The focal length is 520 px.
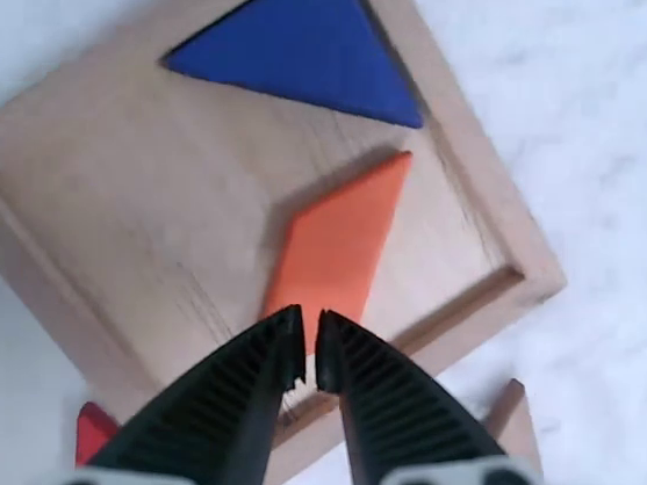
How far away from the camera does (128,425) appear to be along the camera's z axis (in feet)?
0.28

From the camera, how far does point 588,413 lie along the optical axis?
163 mm

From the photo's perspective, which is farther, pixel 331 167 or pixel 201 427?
pixel 331 167

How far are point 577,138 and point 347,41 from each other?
0.07 meters

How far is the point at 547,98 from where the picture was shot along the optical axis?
146mm

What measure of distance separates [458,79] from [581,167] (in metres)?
0.04

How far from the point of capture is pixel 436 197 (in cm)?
14.5

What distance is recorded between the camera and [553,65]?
0.14 m

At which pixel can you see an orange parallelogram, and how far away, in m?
[339,243], 0.143 m

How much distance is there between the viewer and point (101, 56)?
128mm

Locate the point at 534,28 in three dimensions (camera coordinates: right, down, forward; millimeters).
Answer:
(57, -58, 143)

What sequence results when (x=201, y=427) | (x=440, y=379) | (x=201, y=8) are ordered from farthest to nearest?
(x=440, y=379), (x=201, y=8), (x=201, y=427)

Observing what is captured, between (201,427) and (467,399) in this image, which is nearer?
(201,427)

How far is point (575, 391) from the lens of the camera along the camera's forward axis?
16.1 centimetres

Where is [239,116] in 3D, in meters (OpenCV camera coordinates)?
(-0.022, -0.033, 0.136)

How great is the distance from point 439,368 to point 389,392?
6.2 centimetres

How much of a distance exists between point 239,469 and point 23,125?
0.10m

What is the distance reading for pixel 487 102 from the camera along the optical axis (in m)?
0.14

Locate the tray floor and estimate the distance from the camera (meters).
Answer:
(124, 224), 0.137 meters
